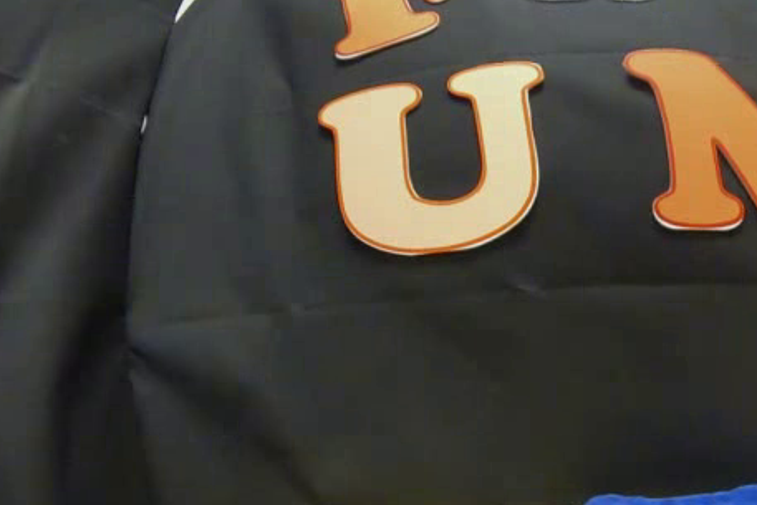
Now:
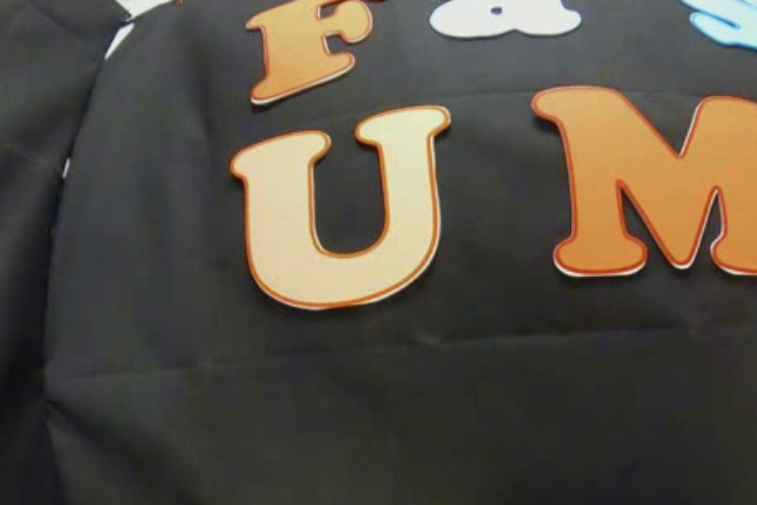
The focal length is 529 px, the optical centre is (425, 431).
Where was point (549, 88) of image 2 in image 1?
[638, 49]
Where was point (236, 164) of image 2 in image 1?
[323, 115]
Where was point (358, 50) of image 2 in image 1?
[441, 9]
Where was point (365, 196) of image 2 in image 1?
[460, 145]
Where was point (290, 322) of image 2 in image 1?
[385, 268]
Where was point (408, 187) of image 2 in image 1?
[504, 138]
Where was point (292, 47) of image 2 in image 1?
[372, 6]
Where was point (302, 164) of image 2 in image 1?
[393, 115]
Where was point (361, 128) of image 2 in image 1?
[453, 81]
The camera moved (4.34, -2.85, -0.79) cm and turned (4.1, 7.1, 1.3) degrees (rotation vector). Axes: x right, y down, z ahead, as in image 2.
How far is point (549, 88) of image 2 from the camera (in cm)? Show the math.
Same point in image 1: (638, 49)
Lens distortion: too large to triangulate
Depth ~ 61.8 cm
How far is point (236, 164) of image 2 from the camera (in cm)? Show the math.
Same point in image 1: (323, 115)
Lens distortion: too large to triangulate
Depth ~ 69.8 cm
